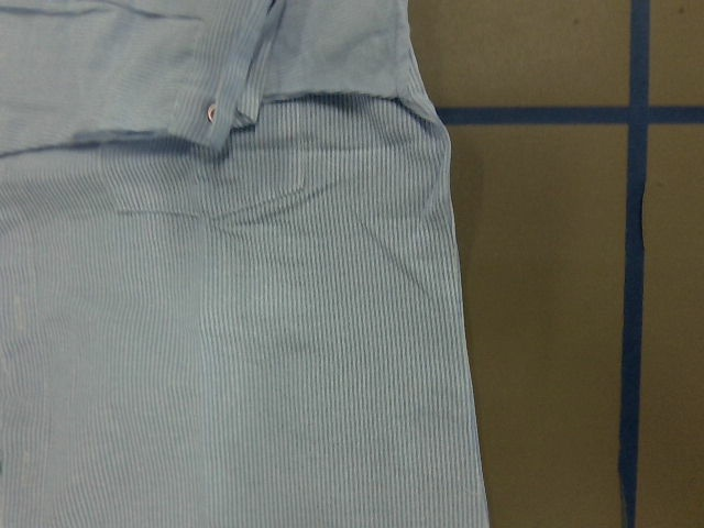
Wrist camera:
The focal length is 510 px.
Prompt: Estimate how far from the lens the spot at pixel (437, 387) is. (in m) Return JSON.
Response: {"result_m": 0.278}

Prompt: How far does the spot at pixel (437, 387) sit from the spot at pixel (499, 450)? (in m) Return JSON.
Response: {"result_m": 0.049}

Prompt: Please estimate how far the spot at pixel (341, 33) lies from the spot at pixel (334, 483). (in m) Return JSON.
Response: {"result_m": 0.248}

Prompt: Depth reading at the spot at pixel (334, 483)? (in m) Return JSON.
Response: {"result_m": 0.283}

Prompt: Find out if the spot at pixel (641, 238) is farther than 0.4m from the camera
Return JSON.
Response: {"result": false}

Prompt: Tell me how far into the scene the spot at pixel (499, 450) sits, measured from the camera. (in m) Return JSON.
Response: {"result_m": 0.278}

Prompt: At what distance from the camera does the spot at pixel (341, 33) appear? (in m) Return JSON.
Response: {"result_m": 0.278}

